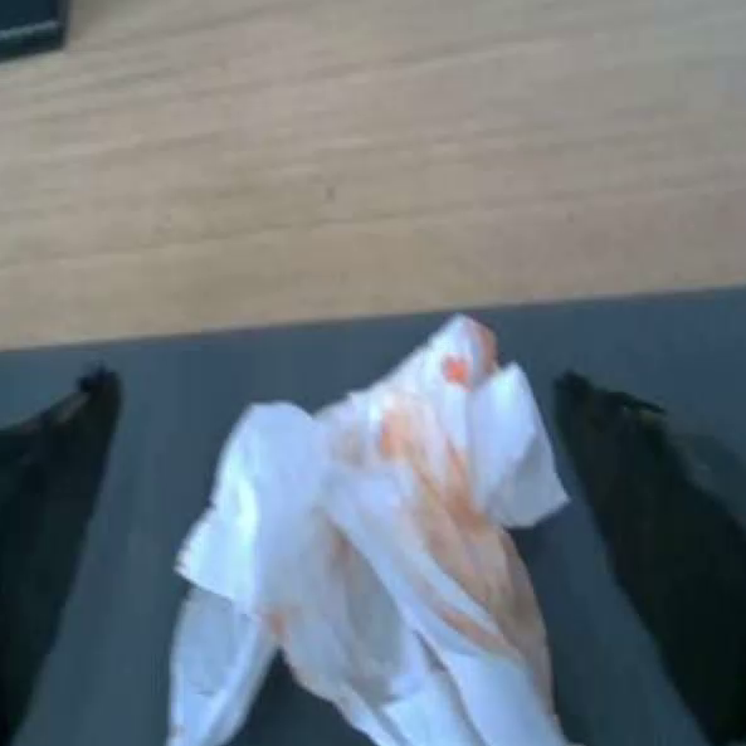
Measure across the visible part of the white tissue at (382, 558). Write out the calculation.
Physical span ≈ 7.3 cm
Opposite edges: (179, 558), (518, 558)
Apparent span = 518 - 179 = 339 px
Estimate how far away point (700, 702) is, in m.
0.091
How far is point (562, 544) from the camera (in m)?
0.150
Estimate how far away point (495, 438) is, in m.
0.133
